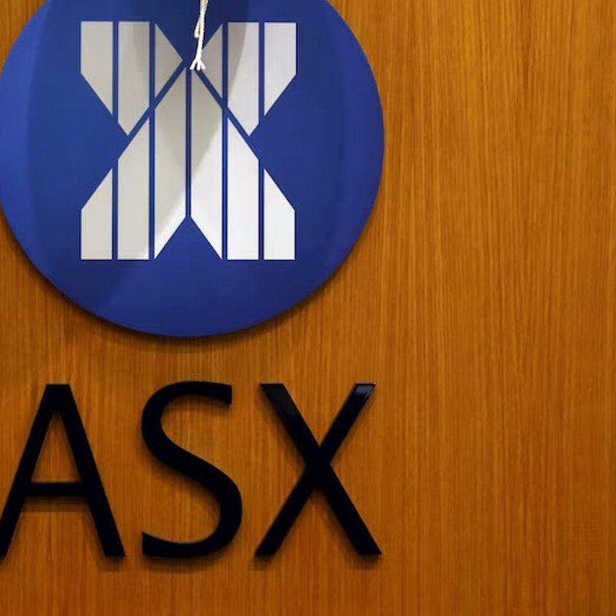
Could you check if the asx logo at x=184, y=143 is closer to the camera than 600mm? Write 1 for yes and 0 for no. 0
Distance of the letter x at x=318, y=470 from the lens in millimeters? 1104
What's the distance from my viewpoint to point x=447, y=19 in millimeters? 1122
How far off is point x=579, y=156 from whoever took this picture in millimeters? 1126
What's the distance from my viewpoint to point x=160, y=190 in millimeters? 1104
